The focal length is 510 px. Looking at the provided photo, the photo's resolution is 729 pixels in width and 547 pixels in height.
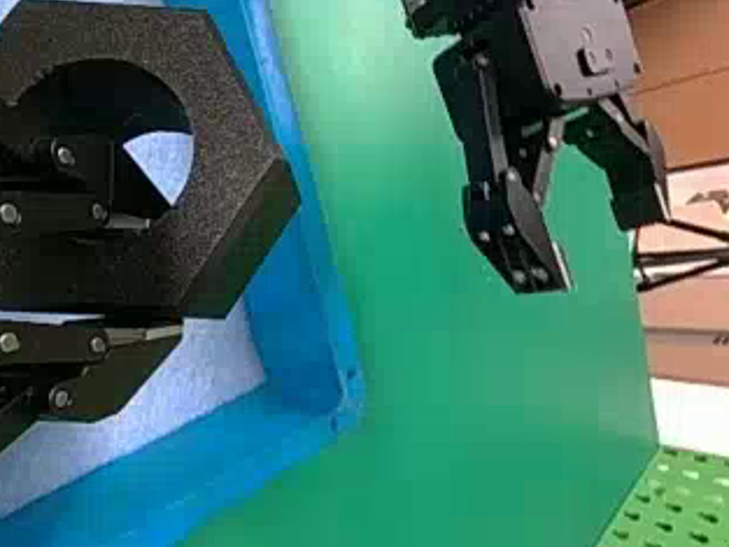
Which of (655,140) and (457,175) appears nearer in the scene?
(655,140)

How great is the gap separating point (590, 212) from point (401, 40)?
17.34 inches

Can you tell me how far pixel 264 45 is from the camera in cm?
30.7

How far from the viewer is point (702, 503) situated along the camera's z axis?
797 millimetres

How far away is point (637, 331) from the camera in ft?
2.940

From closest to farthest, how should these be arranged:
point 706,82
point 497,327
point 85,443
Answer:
point 85,443, point 497,327, point 706,82

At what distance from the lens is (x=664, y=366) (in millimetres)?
1460

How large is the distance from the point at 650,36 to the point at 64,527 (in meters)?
2.519

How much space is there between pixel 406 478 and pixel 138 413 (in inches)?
11.28

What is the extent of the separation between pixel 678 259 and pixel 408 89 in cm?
91.8

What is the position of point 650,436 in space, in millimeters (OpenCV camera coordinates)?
(546, 311, 924)

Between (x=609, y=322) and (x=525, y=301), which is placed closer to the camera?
(x=525, y=301)

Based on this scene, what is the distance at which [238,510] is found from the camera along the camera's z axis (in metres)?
0.395

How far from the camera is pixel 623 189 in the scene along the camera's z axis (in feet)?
0.886

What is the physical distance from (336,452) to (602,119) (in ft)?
1.153

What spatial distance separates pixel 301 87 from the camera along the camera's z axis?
17.37 inches

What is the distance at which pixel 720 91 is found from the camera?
195.7cm

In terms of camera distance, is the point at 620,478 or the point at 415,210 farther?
the point at 620,478

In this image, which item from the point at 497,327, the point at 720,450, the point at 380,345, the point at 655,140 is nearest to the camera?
the point at 655,140

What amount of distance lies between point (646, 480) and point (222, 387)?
0.854 m

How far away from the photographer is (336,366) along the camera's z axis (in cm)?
33.1

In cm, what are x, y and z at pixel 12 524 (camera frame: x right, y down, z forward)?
(-18.8, 13.5, 27.3)

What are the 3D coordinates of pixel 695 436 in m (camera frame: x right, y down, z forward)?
(0.766, 0.378, 1.117)
